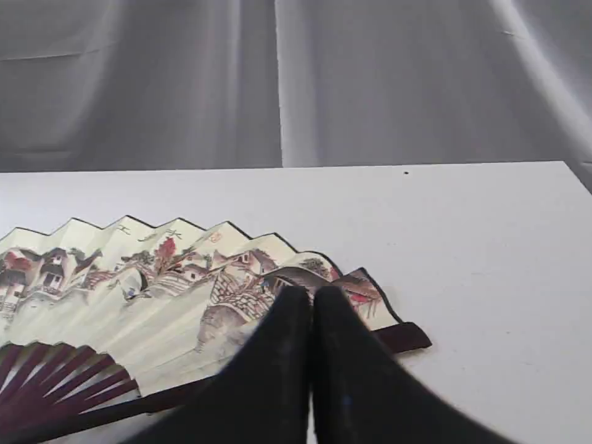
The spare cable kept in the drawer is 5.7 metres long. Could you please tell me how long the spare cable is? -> The spare cable is 5.7 metres long.
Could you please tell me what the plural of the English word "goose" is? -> The plural of "goose" is "geese".
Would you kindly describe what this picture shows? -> A pleated, cream-coloured folding fan with printed buildings and plants and dark maroon ribs lies open on a white table in front of a grey backdrop, with a blurry dark object in the foreground.
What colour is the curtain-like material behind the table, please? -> The material behind the table is grey.
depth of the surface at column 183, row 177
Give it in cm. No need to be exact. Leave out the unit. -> 70
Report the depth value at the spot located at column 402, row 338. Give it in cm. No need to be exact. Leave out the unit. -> 42
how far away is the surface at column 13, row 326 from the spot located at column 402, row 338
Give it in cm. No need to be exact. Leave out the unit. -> 31
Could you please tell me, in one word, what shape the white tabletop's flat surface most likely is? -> Rectangular
